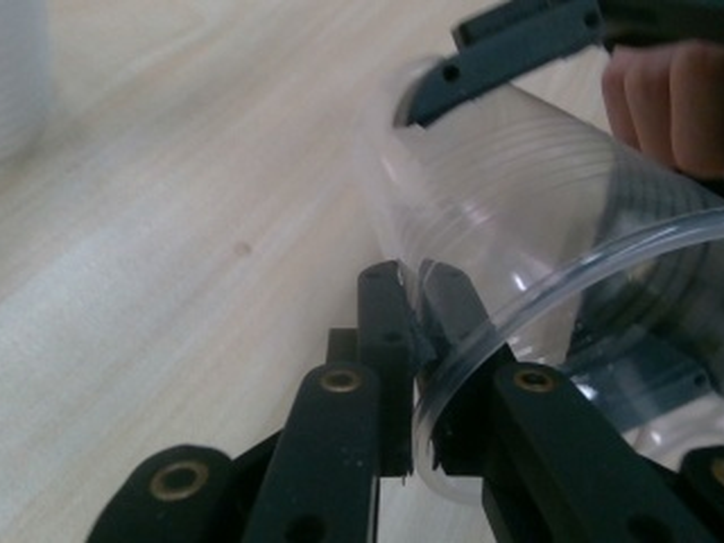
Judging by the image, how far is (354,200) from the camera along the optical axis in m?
0.219

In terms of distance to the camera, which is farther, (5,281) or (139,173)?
(139,173)

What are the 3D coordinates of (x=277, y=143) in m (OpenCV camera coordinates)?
(-0.036, -0.055, 0.210)

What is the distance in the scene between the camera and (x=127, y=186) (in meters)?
0.169

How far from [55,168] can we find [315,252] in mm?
93

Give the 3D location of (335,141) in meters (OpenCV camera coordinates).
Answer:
(-0.012, -0.060, 0.228)

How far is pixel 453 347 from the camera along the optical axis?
8.2 centimetres

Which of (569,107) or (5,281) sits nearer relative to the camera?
(5,281)

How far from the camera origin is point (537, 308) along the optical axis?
7.8cm

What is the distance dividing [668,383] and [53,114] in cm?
19.5

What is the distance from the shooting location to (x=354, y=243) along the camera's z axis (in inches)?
8.22

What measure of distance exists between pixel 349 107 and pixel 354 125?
1.1 cm

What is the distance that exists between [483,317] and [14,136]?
15.1cm

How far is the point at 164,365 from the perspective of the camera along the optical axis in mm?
152

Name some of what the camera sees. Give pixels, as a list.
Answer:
- clear plastic cup (582,272)

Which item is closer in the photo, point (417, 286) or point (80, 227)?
point (417, 286)

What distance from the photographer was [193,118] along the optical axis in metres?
0.194

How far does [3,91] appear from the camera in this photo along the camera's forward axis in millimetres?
134
